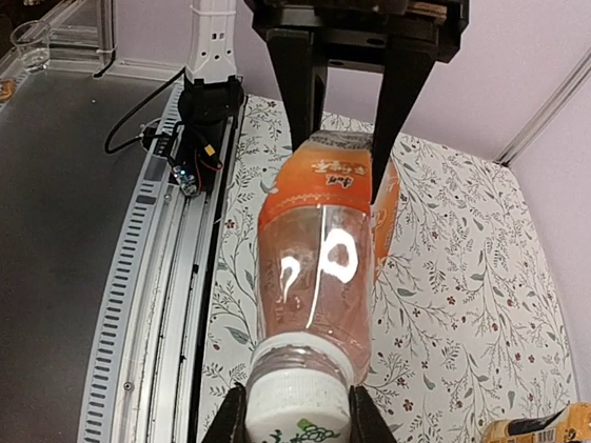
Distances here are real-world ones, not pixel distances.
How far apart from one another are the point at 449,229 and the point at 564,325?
0.361m

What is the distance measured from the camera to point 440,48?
5.69 inches

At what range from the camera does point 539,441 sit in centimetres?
31.6

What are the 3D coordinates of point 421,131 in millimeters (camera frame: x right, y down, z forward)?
(310, -222, 826)

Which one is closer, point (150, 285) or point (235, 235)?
point (150, 285)

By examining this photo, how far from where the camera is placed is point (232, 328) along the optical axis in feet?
1.427

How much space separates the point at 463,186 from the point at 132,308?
26.70 inches

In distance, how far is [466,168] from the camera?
0.767 metres

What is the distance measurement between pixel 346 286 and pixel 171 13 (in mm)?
678

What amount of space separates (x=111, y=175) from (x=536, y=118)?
955 mm

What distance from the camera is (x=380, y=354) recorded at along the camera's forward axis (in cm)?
46.8

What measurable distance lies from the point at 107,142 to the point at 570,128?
97.4 centimetres

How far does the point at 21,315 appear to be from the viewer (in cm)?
35.4

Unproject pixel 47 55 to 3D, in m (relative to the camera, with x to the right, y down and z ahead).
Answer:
(-0.519, -0.348, 0.572)

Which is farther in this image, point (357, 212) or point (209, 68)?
point (209, 68)

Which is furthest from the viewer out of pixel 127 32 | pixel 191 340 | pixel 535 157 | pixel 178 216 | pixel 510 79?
pixel 535 157

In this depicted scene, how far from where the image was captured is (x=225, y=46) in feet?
1.376

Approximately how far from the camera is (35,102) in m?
0.533

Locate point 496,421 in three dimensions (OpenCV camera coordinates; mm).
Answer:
(305, 303, 427)

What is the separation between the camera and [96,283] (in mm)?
411

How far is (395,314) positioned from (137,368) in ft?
1.197

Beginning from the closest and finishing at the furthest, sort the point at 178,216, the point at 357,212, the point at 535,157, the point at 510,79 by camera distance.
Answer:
the point at 357,212 → the point at 178,216 → the point at 510,79 → the point at 535,157

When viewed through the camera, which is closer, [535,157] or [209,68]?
[209,68]
